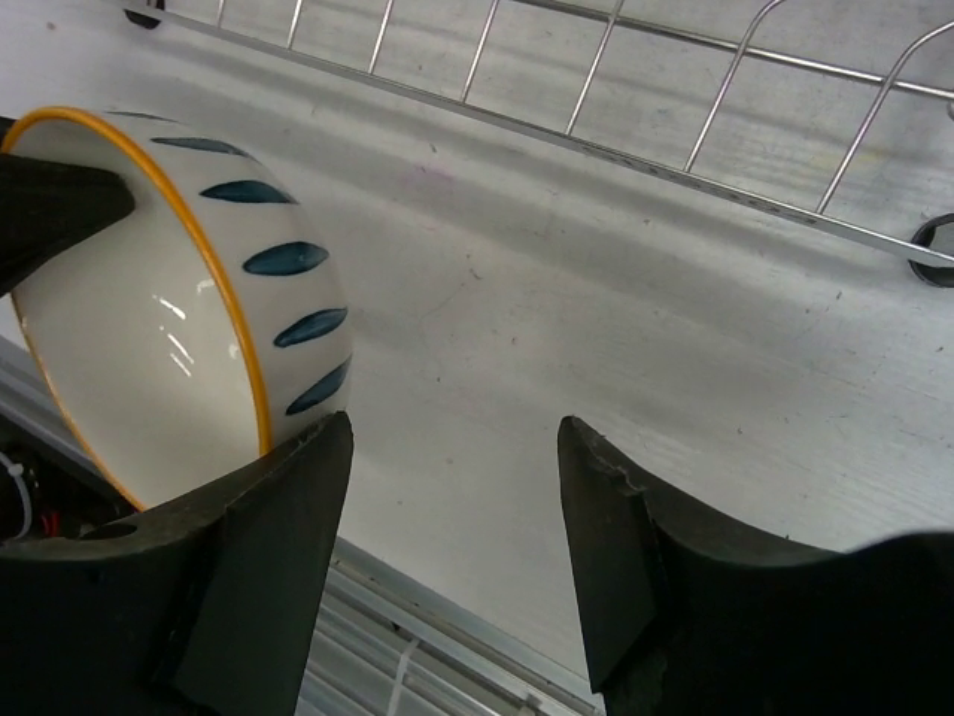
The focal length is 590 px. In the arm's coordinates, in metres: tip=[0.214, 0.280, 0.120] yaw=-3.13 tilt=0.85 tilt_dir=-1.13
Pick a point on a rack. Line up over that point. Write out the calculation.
Rack: pixel (842, 230)
Spot straight below the gripper: (570, 377)
Offset right in the image ≈ 0.093 m
Offset up in the image ≈ 0.057 m
Image right, in the arm's axes = (cos(yaw), sin(yaw)) = (cos(-3.13), sin(-3.13)) = (-1.000, -0.012)
Image up, in the arm's axes = (-sin(yaw), cos(yaw)) = (0.012, -1.000)
Move = offset right × image right + offset up × image up = 0.093 × (-1.000, -0.012) + 0.057 × (0.012, -1.000) = (-0.092, -0.058) m
New position = tip + move = (0.214, 0.280) + (-0.092, -0.058) = (0.122, 0.222) m
Distance to move = √((-0.092)² + (-0.058)²) = 0.109 m
Lined up to begin with (within 0.02 m)? 0.109 ≥ 0.02, so no
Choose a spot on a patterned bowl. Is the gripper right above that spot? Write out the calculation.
Patterned bowl: pixel (187, 334)
Spot straight below the gripper: (570, 377)
Offset right in the image ≈ -0.095 m
Offset up in the image ≈ 0.021 m
Image right, in the arm's axes = (cos(yaw), sin(yaw)) = (cos(-3.13), sin(-3.13)) = (-1.000, -0.012)
Image up, in the arm's axes = (-sin(yaw), cos(yaw)) = (0.012, -1.000)
Move = offset right × image right + offset up × image up = -0.095 × (-1.000, -0.012) + 0.021 × (0.012, -1.000) = (0.095, -0.020) m
New position = tip + move = (0.214, 0.280) + (0.095, -0.020) = (0.309, 0.260) m
Distance to move = √(0.095² + (-0.020)²) = 0.097 m
Lined up (within 0.02 m)? 0.097 ≥ 0.02, so no
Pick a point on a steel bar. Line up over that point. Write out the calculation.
Steel bar: pixel (926, 38)
Spot straight below the gripper: (570, 377)
Offset right in the image ≈ 0.110 m
Offset up in the image ≈ 0.114 m
Image right, in the arm's axes = (cos(yaw), sin(yaw)) = (cos(-3.13), sin(-3.13)) = (-1.000, -0.012)
Image up, in the arm's axes = (-sin(yaw), cos(yaw)) = (0.012, -1.000)
Move = offset right × image right + offset up × image up = 0.110 × (-1.000, -0.012) + 0.114 × (0.012, -1.000) = (-0.109, -0.115) m
New position = tip + move = (0.214, 0.280) + (-0.109, -0.115) = (0.105, 0.165) m
Distance to move = √((-0.109)² + (-0.115)²) = 0.158 m
Lined up to begin with (within 0.02 m)? 0.158 ≥ 0.02, so no
